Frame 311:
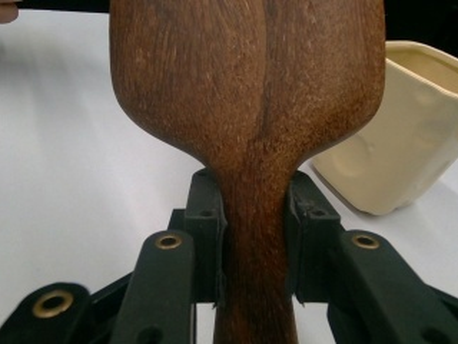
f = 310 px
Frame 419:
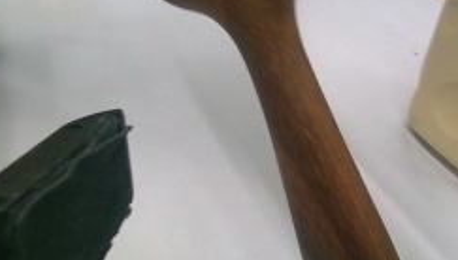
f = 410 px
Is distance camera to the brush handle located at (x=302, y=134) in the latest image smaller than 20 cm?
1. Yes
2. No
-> 1. Yes
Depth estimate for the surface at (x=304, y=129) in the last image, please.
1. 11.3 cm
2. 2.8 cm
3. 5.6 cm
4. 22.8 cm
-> 1. 11.3 cm
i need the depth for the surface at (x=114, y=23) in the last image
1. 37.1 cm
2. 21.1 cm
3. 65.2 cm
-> 1. 37.1 cm
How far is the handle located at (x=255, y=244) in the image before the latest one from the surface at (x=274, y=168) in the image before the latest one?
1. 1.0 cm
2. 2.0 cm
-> 2. 2.0 cm
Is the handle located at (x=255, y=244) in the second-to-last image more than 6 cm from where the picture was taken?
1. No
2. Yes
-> 2. Yes
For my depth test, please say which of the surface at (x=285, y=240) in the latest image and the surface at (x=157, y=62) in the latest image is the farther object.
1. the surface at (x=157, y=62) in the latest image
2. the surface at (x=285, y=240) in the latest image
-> 1. the surface at (x=157, y=62) in the latest image
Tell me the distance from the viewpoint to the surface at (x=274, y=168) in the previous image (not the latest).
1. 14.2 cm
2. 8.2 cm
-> 2. 8.2 cm
